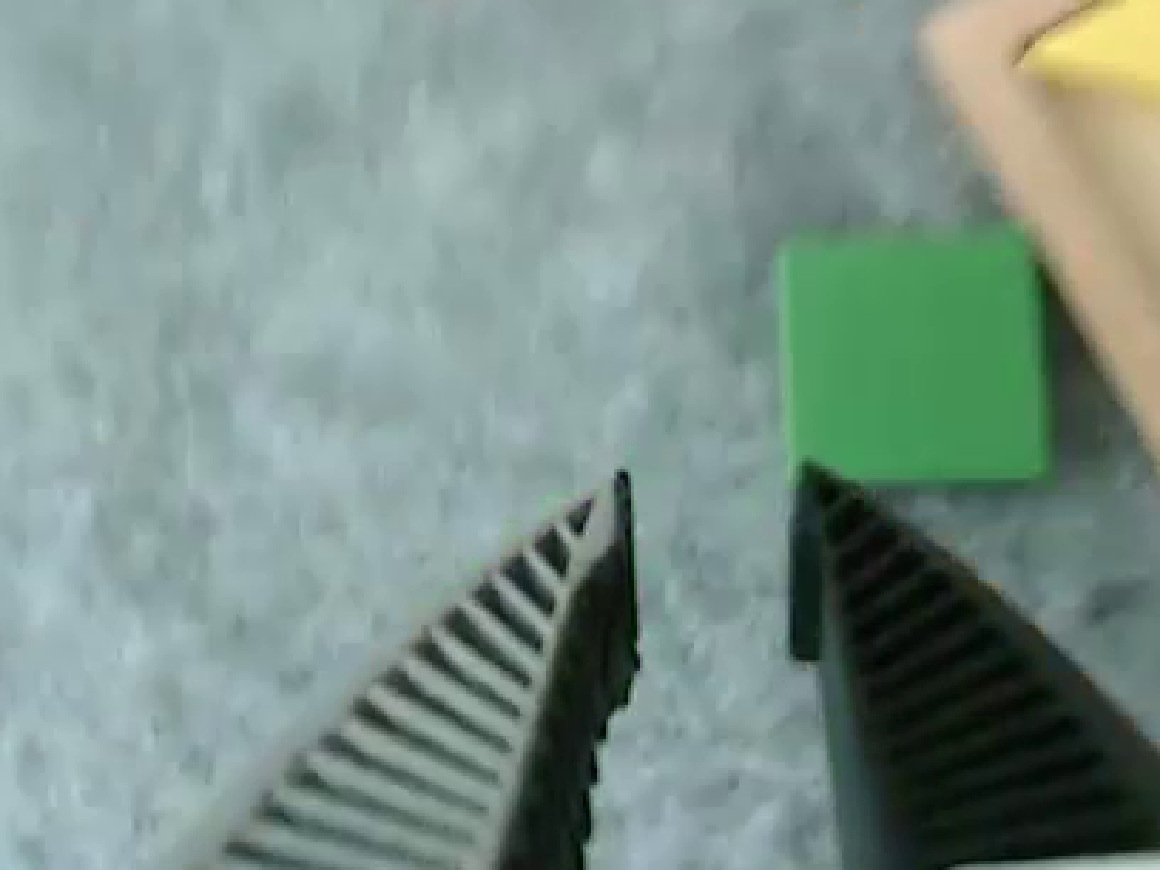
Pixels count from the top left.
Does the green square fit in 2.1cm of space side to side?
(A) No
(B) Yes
A
